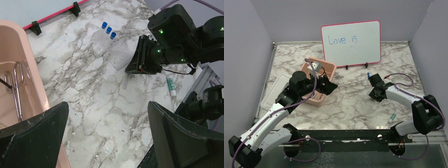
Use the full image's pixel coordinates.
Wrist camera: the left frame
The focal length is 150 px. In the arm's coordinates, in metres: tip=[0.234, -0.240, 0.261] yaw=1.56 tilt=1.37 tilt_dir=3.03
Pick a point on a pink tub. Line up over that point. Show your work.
Pink tub: pixel (33, 63)
Going straight down, the gripper lands at: (67, 138)
Error right in the picture ≈ -0.088 m
Error up in the picture ≈ 0.087 m
Picture right, in the arm's axes = (cos(yaw), sin(yaw)) = (cos(1.56), sin(1.56)) = (0.011, 1.000)
Picture up, in the arm's axes = (-sin(yaw), cos(yaw)) = (-1.000, 0.011)
Move = error right * picture right + error up * picture up = -0.088 * (0.011, 1.000) + 0.087 * (-1.000, 0.011) = (-0.088, -0.087) m
New position = tip + move = (0.234, -0.240) + (-0.088, -0.087) = (0.146, -0.327) m
Length of the move = sqrt((-0.088)^2 + (-0.087)^2) = 0.124 m
Lined up already (within 0.02 m)? 0.124 >= 0.02, so no
